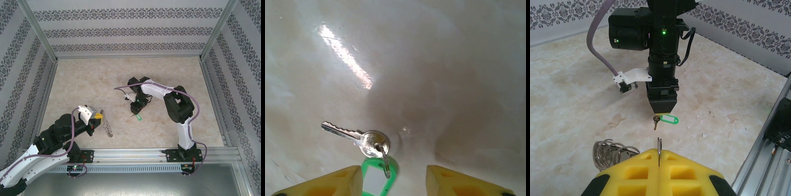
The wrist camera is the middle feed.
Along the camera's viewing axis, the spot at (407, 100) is 88 millimeters out.
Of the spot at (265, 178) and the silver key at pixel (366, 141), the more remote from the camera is the spot at (265, 178).
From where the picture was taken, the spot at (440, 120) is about 89 millimeters away.
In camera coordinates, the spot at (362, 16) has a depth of 77 millimeters.
